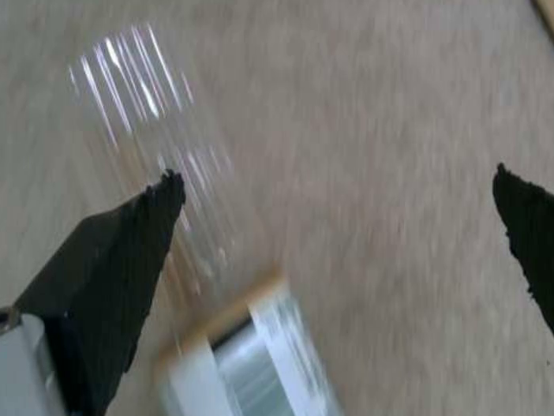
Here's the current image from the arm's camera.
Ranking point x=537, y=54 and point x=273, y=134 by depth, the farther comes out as point x=537, y=54.
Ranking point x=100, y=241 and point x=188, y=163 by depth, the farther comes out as point x=188, y=163.
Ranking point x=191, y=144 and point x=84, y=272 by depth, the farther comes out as point x=191, y=144.
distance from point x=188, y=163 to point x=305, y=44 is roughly 3.0 in
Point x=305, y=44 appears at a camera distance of 7.8 in.
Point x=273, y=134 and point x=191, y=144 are 1.5 in apart.
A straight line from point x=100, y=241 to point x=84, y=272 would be 0.3 in long.
